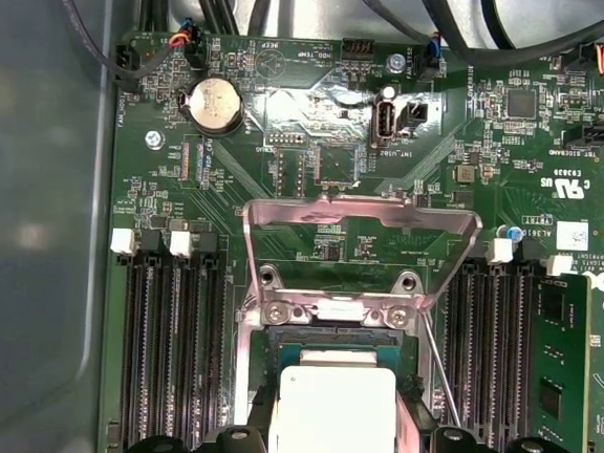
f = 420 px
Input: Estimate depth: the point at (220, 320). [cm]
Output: 16.2 cm.
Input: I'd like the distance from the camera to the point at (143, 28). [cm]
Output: 18.1 cm.
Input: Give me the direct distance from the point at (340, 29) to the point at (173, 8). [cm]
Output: 7.5 cm.
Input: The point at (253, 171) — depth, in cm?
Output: 16.6 cm.
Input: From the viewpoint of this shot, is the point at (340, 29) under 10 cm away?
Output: No.
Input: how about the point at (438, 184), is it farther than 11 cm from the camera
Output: Yes.
